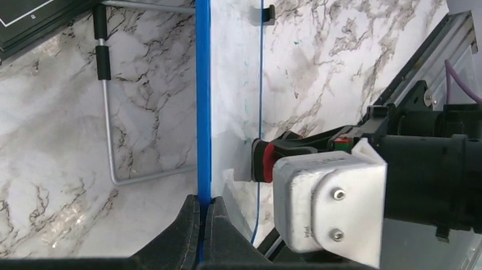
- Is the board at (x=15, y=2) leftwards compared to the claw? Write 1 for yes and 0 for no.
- 1
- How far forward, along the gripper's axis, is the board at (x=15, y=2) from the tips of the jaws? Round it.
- 0.13 metres.
